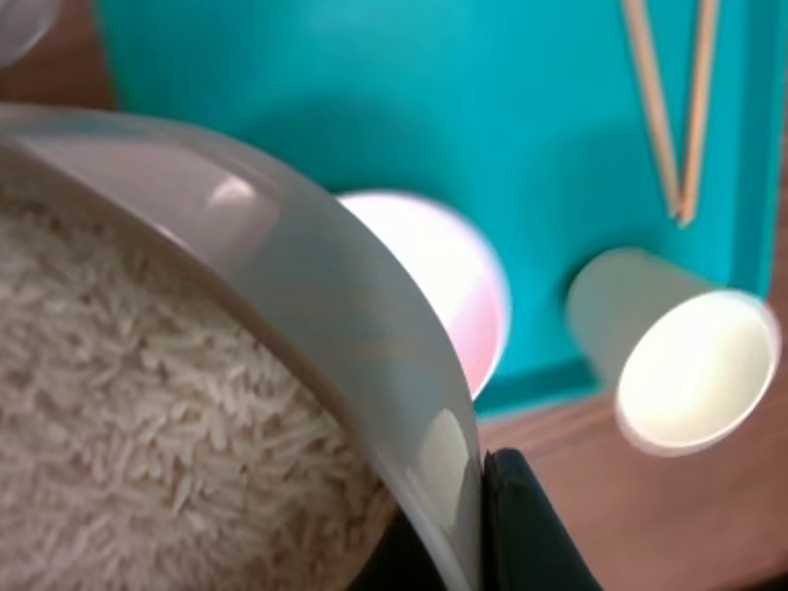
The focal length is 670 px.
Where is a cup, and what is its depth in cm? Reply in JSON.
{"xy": [678, 337], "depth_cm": 27.6}
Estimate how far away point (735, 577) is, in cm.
47.4
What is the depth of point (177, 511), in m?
0.116
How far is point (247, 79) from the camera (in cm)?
27.9
